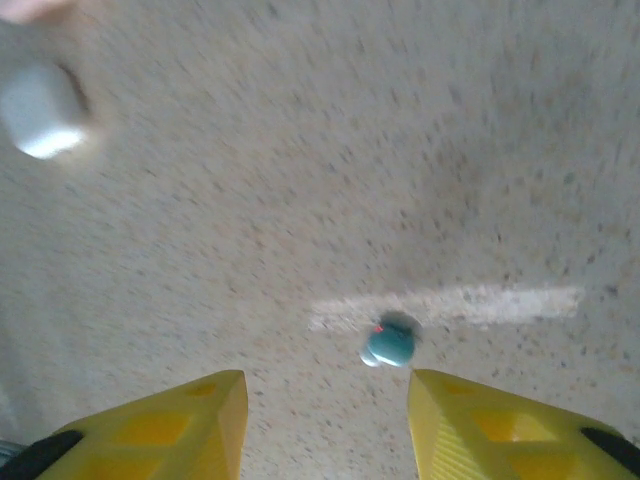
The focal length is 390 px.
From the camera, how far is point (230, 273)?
22.1 centimetres

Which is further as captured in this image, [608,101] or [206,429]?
[608,101]

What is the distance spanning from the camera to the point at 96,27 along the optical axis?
204 mm

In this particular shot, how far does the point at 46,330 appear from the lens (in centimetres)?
34.8

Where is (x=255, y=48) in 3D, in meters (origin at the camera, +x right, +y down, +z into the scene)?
(-0.029, -0.085, 0.169)

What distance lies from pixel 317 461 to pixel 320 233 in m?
0.152

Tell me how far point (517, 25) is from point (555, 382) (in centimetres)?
13.7

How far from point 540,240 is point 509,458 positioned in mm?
108

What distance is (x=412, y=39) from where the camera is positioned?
141mm

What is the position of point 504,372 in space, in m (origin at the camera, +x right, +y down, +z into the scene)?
(0.079, 0.056, 0.168)

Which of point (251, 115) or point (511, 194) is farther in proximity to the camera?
point (251, 115)

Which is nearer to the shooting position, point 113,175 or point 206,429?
point 206,429

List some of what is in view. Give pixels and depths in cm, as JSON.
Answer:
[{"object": "table", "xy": [500, 150], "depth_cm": 14.0}]

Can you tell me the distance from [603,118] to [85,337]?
14.41 inches

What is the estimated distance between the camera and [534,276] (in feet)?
0.491

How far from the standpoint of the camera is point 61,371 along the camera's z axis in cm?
36.3

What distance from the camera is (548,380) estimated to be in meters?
0.161

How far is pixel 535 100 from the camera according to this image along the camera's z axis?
13.0 cm
